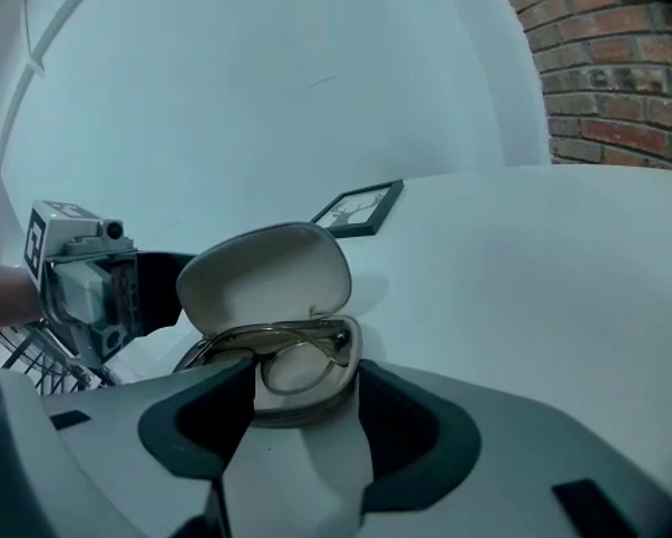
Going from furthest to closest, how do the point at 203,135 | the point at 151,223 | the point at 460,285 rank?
the point at 151,223 > the point at 203,135 > the point at 460,285

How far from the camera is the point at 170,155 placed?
1.494ft

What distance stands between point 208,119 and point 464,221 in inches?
26.27

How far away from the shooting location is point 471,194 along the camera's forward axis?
0.903 ft

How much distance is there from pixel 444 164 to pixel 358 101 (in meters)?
0.321

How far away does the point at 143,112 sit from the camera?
362 millimetres

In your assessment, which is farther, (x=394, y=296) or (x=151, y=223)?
(x=151, y=223)

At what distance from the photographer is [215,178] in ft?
1.698

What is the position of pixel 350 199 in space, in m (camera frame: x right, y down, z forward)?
(0.033, -0.150, 0.430)

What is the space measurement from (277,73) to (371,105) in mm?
272

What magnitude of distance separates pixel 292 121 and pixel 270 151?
10.3 cm

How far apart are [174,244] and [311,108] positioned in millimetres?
666

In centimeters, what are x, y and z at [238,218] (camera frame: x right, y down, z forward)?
(-31.2, -16.3, 59.2)

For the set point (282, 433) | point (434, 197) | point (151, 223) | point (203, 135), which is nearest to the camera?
point (282, 433)

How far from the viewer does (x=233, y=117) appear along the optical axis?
1.440 feet

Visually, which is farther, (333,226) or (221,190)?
(221,190)

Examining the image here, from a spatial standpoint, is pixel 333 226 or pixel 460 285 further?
pixel 333 226

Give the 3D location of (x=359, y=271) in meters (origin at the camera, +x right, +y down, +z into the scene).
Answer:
(0.026, 0.002, 0.228)

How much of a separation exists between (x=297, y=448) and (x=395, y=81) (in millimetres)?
735

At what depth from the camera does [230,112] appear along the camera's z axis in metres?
0.430

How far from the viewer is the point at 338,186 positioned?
574 mm

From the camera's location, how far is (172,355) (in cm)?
21.1

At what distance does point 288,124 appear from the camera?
47.2 centimetres
